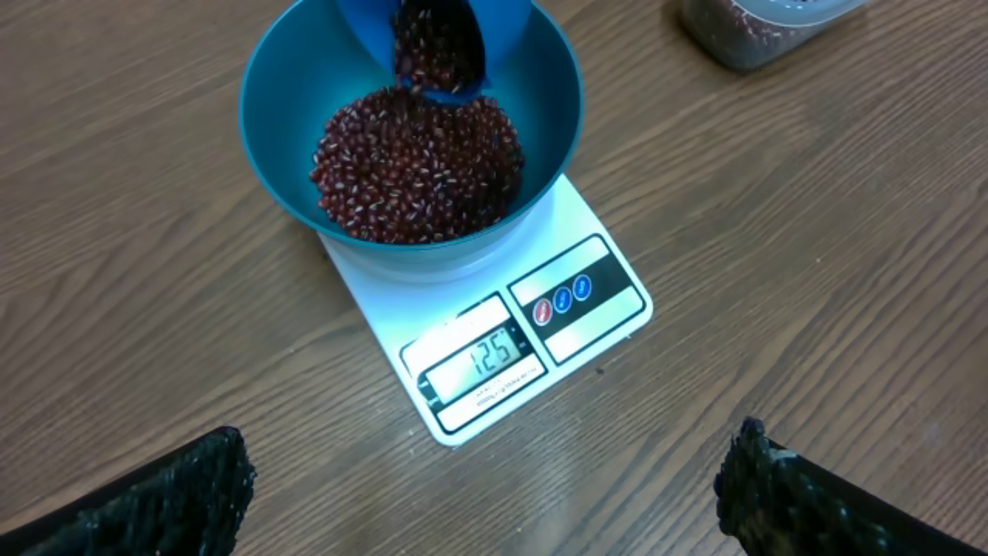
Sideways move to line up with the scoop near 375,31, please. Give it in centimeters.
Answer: 6.8cm to the left
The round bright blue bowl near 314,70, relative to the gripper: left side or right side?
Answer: Left
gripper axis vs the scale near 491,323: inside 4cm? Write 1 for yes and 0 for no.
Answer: 0
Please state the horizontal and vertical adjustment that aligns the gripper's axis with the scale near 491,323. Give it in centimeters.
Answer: 0.3cm to the left; 8.0cm down
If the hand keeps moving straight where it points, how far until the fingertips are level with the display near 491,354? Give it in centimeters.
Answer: Approximately 17.0cm
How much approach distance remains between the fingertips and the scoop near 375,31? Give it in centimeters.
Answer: Approximately 24.5cm
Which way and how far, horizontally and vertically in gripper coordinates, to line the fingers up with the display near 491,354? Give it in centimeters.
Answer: 0.3cm to the left; 9.4cm down
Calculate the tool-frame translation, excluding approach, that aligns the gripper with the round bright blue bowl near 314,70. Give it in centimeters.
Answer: 10.3cm to the left; 5.4cm up
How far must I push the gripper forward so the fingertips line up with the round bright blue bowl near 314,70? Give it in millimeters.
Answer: Approximately 235mm
